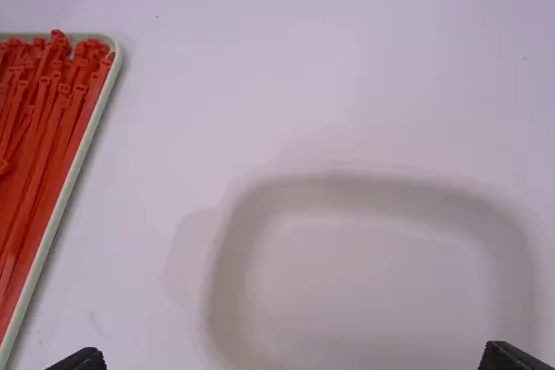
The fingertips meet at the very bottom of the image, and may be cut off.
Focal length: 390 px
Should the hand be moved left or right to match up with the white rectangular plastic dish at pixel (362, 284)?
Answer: right
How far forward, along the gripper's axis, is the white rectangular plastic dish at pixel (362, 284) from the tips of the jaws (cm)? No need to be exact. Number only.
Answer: 14
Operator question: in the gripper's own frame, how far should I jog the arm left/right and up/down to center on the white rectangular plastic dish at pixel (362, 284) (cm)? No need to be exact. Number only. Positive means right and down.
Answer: (4, 7)
